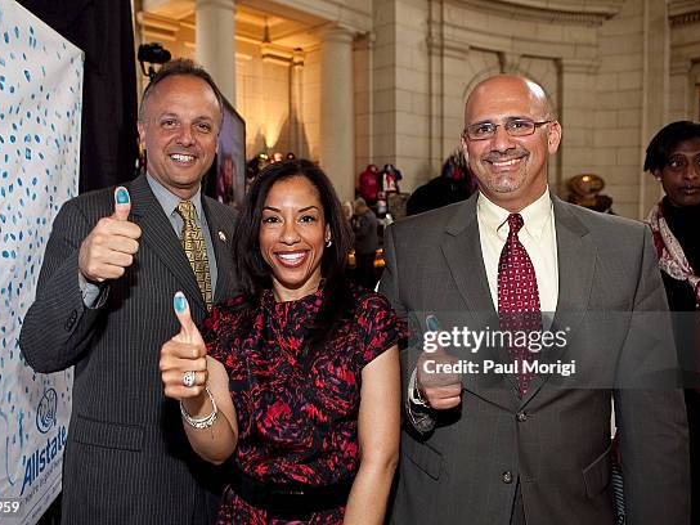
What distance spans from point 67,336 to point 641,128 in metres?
13.8

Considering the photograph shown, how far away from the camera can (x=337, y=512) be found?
5.06ft

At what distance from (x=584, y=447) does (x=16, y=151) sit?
184 cm

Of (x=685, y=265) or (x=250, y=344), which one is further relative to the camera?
(x=685, y=265)

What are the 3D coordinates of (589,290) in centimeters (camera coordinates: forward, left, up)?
(164, -67, -8)

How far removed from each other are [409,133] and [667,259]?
898 centimetres

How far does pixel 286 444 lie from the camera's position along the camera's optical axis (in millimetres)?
1516

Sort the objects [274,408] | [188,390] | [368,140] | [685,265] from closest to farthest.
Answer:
[188,390] < [274,408] < [685,265] < [368,140]

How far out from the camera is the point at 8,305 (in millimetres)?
1692

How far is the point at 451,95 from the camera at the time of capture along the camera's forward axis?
11.7 m

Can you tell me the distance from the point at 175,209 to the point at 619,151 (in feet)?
43.1

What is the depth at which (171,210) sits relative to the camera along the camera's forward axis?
196 cm

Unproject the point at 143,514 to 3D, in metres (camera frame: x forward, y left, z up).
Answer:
(1.72, 0.61, -0.75)

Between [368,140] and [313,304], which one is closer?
[313,304]

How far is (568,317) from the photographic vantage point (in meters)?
1.62

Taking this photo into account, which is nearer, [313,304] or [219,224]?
[313,304]

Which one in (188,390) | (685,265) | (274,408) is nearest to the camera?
(188,390)

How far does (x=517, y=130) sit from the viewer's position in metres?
1.73

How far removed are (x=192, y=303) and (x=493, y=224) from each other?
3.15 ft

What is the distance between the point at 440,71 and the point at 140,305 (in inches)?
426

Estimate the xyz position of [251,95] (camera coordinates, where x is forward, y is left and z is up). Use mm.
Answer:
(12199, 2069, 3499)

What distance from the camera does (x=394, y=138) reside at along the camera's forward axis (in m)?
11.0

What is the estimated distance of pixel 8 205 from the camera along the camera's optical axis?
5.49 feet
